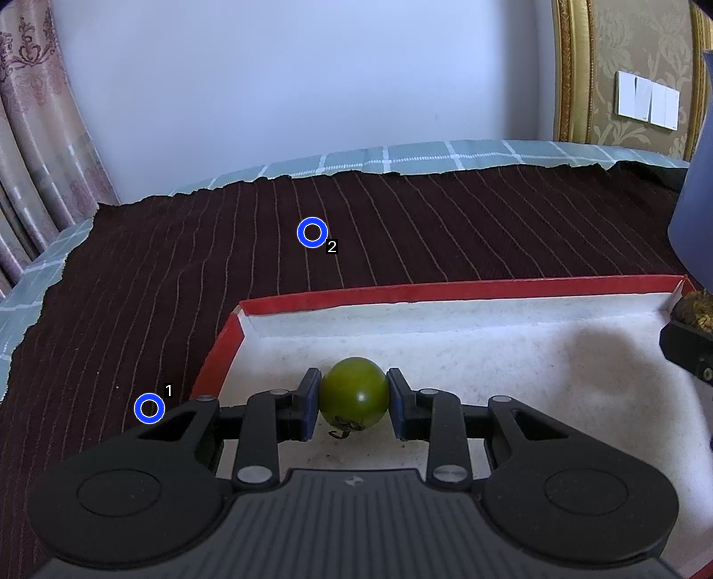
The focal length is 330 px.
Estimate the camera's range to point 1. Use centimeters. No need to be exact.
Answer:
Somewhere near 19 centimetres.
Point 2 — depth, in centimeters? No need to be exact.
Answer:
30 centimetres, roughly.
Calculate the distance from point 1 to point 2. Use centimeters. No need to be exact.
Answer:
Looks like 21 centimetres.
